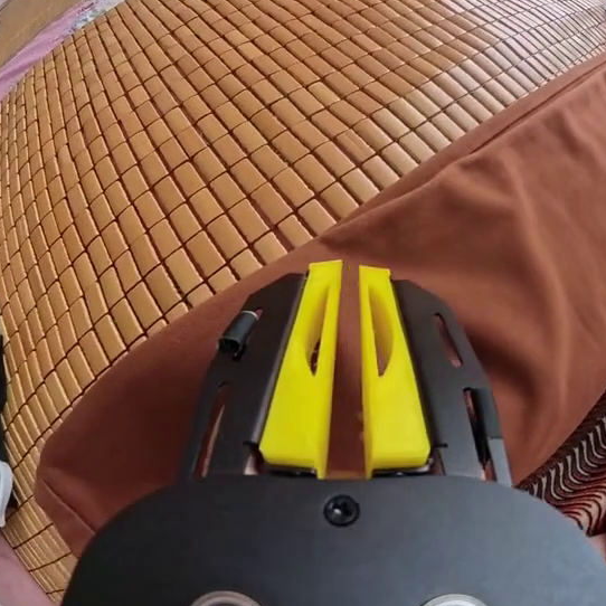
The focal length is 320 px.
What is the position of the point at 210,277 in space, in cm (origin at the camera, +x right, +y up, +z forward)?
(-8.8, 2.2, 29.4)

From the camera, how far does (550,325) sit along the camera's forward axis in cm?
23.7

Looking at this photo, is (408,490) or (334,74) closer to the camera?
(408,490)

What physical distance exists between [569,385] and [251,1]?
0.677 metres

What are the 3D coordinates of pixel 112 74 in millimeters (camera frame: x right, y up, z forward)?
(-312, 333, 359)

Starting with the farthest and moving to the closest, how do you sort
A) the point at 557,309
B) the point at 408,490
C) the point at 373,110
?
the point at 373,110
the point at 557,309
the point at 408,490

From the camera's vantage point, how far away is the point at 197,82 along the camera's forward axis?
334 mm

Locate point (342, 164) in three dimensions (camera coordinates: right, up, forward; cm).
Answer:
(3.8, 13.9, 29.6)

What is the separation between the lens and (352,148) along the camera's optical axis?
29.8 cm

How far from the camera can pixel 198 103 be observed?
1.078ft

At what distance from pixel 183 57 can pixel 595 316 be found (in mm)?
613

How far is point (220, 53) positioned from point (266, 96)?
123mm

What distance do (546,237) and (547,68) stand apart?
0.302 m

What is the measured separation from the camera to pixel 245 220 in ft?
0.977

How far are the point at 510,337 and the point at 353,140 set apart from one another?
0.249 m

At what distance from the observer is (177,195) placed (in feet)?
1.022

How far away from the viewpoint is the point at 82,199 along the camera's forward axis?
1.073ft

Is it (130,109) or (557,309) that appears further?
(130,109)

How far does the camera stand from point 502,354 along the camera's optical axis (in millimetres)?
233

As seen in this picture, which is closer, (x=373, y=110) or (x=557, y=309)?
(x=557, y=309)

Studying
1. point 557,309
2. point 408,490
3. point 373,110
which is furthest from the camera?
point 373,110

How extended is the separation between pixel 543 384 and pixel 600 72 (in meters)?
0.514

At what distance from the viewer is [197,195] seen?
30.9 cm
